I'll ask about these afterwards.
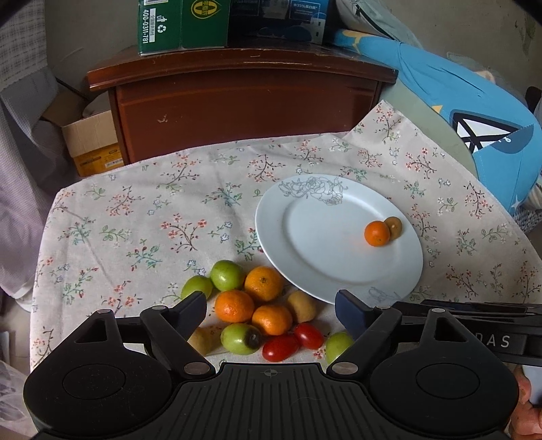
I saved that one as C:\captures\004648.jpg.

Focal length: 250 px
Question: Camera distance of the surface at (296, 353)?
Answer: 200 mm

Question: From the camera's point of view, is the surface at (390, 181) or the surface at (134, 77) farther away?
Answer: the surface at (390, 181)

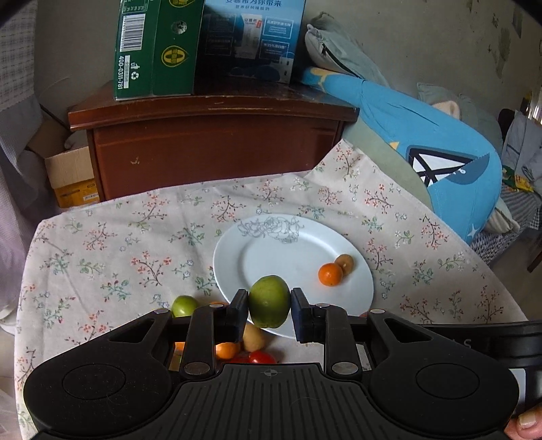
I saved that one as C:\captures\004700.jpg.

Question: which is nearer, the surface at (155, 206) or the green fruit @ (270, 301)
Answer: the green fruit @ (270, 301)

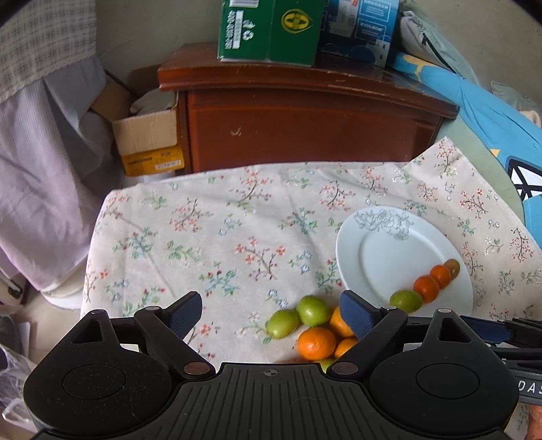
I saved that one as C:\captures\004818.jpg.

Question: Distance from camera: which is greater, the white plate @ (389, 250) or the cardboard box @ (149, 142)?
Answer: the cardboard box

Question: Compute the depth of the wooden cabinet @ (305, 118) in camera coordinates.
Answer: 327 mm

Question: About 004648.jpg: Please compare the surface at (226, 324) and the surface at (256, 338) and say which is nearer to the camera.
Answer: the surface at (256, 338)

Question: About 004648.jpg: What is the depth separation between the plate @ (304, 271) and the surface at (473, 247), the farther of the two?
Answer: 56 mm

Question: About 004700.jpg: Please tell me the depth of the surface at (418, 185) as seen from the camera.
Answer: 347 mm

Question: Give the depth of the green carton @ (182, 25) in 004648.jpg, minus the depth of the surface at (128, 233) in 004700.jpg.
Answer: -108 mm

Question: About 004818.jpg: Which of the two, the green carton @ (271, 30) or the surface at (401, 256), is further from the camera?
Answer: the surface at (401, 256)

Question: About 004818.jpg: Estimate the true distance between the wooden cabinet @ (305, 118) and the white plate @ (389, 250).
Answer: 212 mm

